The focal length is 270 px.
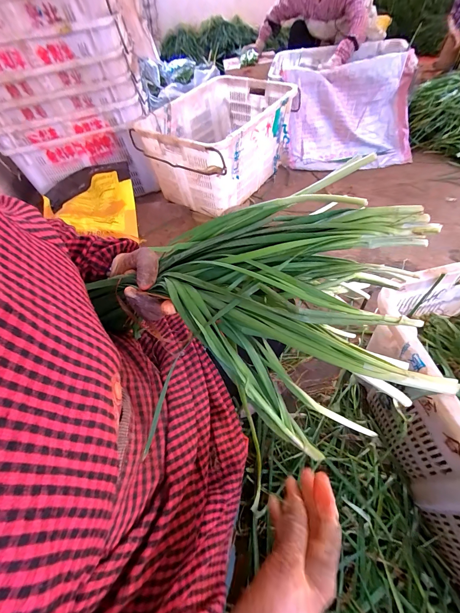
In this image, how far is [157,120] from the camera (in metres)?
1.262

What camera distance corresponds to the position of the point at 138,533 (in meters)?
0.259

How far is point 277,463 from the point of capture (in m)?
0.638

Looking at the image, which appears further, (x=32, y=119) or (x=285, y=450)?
(x=32, y=119)

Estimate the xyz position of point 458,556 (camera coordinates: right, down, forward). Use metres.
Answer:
(0.397, 0.435, 0.471)

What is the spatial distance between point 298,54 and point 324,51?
181 mm

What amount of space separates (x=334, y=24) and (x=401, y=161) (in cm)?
104.9

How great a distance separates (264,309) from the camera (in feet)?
0.859

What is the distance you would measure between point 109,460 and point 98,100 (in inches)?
58.09

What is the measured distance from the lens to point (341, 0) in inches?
62.86

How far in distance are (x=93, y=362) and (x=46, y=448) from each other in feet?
0.237

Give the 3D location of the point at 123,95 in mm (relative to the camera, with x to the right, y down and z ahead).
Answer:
(-463, -918, 1176)

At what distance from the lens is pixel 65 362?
0.672ft

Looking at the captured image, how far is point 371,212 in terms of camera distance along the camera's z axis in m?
0.258

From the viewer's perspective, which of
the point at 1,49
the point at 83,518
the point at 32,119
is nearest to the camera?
the point at 83,518

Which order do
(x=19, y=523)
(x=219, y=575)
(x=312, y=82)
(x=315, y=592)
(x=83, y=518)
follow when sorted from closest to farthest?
1. (x=19, y=523)
2. (x=83, y=518)
3. (x=315, y=592)
4. (x=219, y=575)
5. (x=312, y=82)

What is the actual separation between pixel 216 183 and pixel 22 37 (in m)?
0.850

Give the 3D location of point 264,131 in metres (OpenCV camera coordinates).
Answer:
(0.161, -0.805, 1.248)

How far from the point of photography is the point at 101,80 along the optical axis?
1127 millimetres

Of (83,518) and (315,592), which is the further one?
(315,592)

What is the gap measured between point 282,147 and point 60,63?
39.59 inches

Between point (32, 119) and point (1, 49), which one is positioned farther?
point (32, 119)

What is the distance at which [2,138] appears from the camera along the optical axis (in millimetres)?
1198
